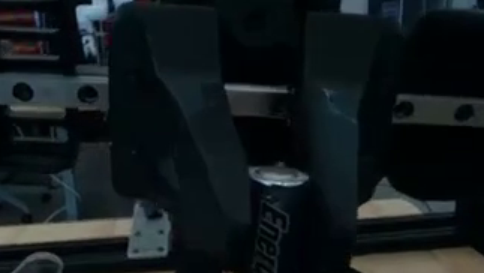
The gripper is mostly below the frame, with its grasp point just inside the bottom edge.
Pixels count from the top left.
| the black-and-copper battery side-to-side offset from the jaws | right: 0.1 cm |
